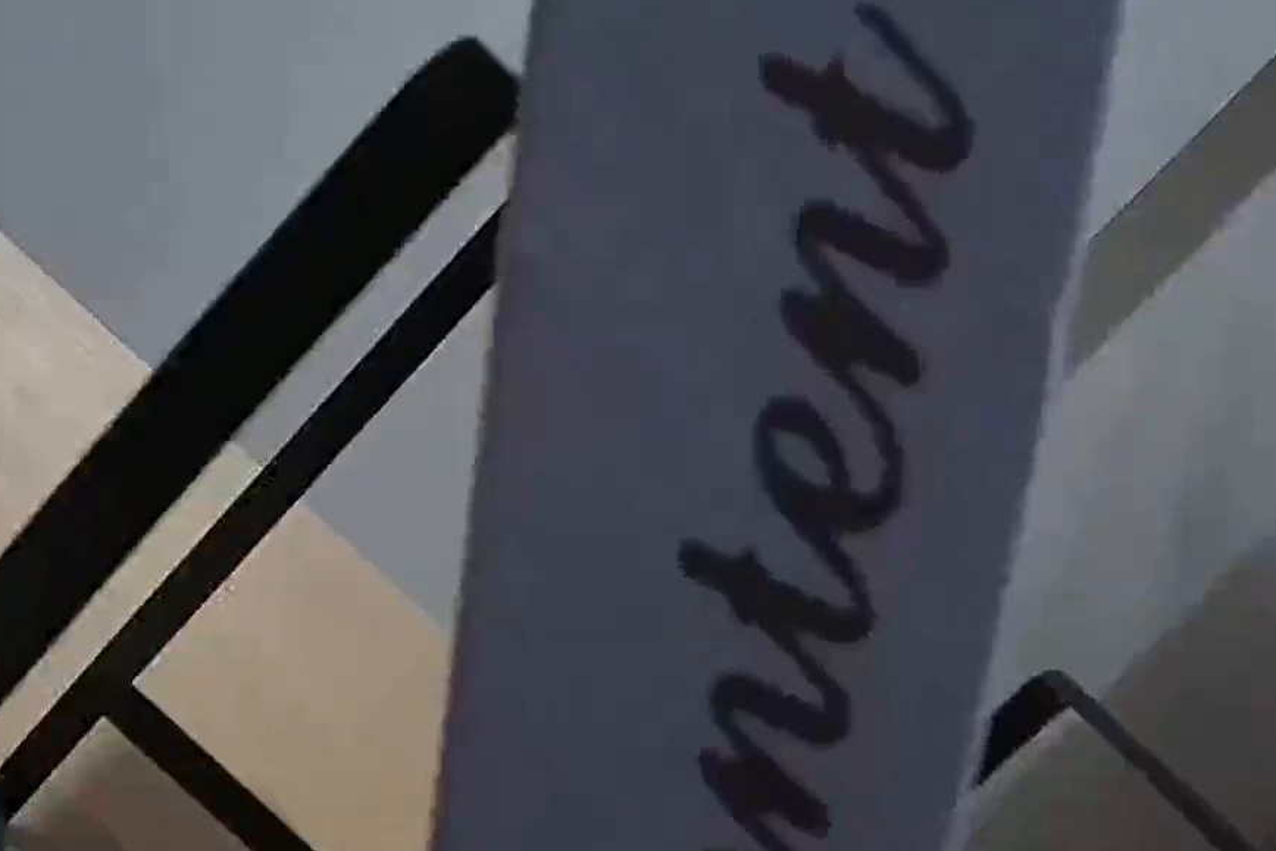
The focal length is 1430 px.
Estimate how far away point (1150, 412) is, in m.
1.530
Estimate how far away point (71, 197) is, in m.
1.420
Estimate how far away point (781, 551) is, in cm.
7.6
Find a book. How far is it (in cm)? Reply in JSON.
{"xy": [746, 676], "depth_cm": 7.8}
